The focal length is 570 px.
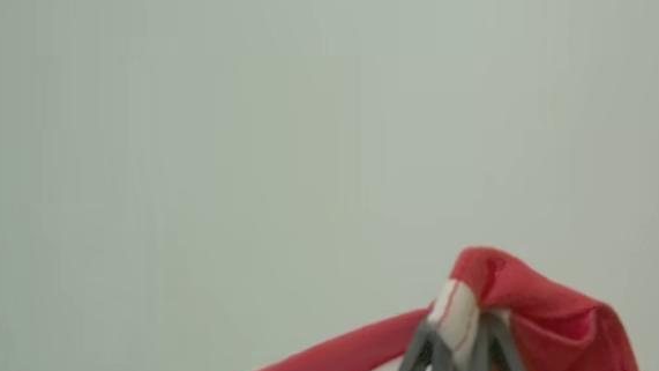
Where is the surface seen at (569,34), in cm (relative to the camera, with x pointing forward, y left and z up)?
(43.1, -18.6, 12.0)

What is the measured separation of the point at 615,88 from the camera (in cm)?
41.8

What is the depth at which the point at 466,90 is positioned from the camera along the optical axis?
18.53 inches

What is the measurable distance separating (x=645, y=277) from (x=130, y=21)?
1.809 feet

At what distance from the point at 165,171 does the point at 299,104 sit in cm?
17.9

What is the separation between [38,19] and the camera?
0.707 meters

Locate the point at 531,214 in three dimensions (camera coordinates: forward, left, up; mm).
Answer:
(445, -163, -23)

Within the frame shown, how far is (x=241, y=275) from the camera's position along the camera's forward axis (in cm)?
61.1

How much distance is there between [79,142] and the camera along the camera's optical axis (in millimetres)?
702

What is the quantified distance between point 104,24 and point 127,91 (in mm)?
71

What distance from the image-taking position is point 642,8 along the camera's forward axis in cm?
40.9

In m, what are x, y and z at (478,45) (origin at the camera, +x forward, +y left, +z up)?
(0.465, -0.120, 0.115)

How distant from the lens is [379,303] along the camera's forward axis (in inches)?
20.23

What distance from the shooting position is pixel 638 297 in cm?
45.0

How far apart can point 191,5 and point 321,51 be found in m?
0.145

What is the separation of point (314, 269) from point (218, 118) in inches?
6.73

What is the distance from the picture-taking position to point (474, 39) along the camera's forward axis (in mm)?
467

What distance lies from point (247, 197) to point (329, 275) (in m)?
0.114
